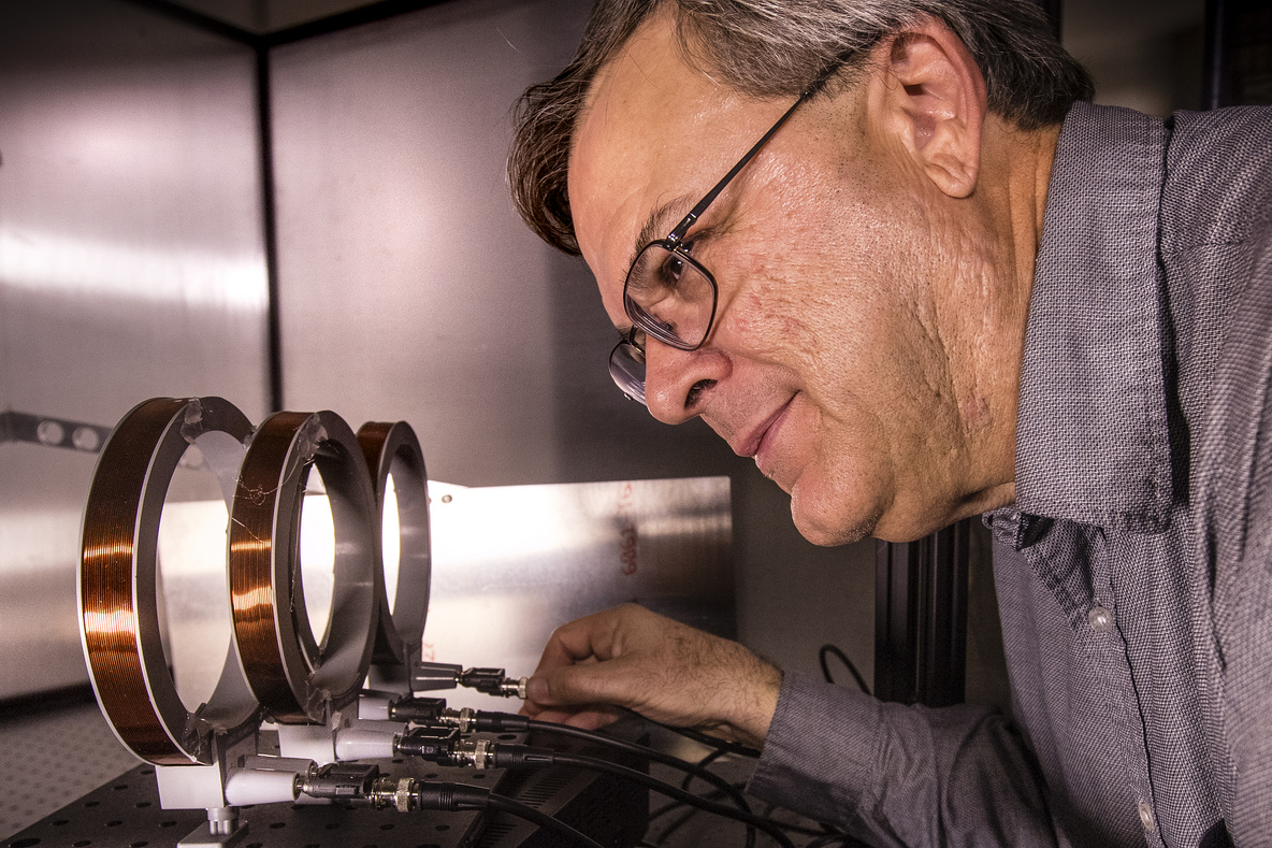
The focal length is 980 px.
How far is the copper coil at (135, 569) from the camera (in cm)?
55.7
